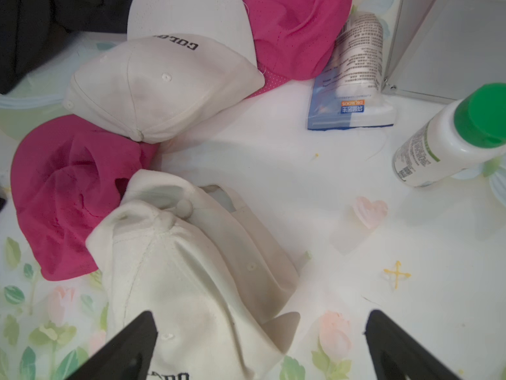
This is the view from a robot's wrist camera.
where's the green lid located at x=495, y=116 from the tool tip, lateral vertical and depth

Move the gripper 159 mm to the right, 66 mm up and 94 mm forward.

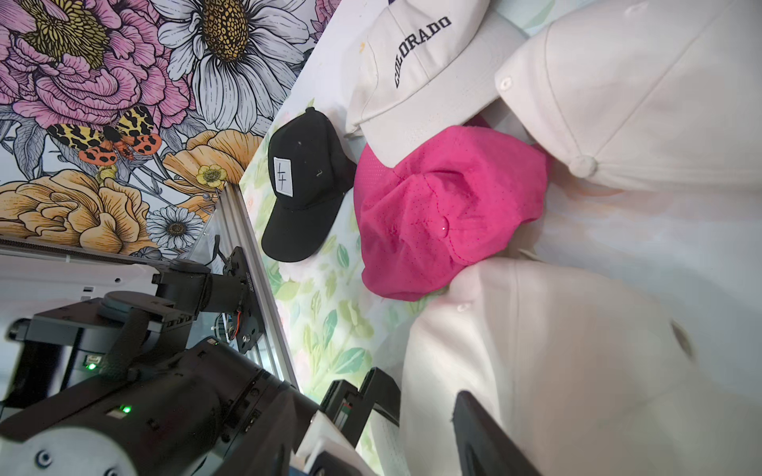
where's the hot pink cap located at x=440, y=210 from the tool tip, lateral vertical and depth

Move the gripper 51 mm to the right, 18 mm up and 140 mm forward.

